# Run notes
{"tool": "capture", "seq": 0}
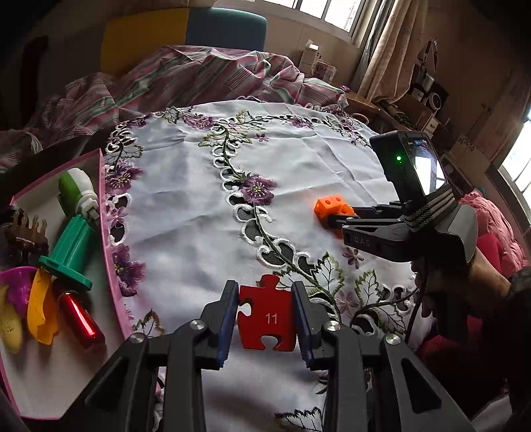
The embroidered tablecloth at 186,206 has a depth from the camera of 21.7 cm.
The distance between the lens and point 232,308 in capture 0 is 9.5 cm.
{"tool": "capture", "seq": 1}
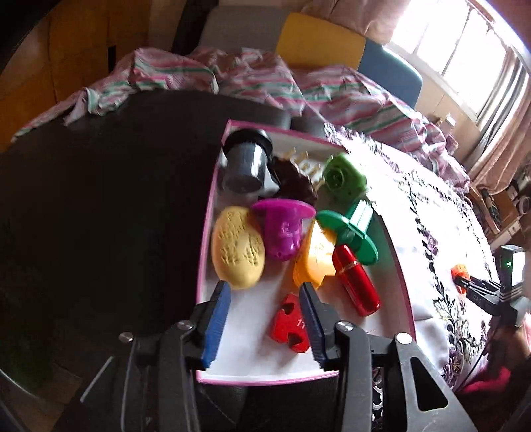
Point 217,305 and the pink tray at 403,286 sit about 18.0 cm from each other.
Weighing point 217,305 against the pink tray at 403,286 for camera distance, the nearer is point 217,305.
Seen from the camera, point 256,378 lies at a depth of 11.9 cm.
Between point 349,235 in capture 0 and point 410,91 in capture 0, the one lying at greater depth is point 410,91 in capture 0.
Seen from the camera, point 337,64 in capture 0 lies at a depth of 107.8 cm.
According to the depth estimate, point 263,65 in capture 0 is 49.4 cm from the camera.
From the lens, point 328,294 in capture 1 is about 17.6 cm away.
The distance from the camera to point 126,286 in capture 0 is 14.5 cm.
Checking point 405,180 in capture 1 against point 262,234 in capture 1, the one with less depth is point 262,234 in capture 1.
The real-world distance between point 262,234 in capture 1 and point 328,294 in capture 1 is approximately 8.2 cm.
